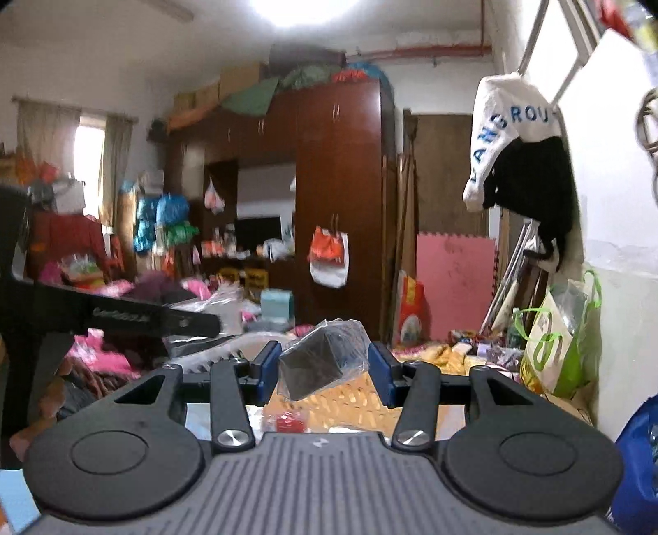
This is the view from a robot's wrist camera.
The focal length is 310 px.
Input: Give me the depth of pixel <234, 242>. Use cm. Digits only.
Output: 319.9
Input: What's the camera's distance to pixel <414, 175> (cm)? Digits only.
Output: 264.2
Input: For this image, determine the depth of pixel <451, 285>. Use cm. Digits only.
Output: 253.8
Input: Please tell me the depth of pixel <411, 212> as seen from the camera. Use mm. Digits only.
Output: 2600
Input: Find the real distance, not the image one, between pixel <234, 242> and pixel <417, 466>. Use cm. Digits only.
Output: 332.8
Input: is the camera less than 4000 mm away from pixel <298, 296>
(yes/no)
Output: yes
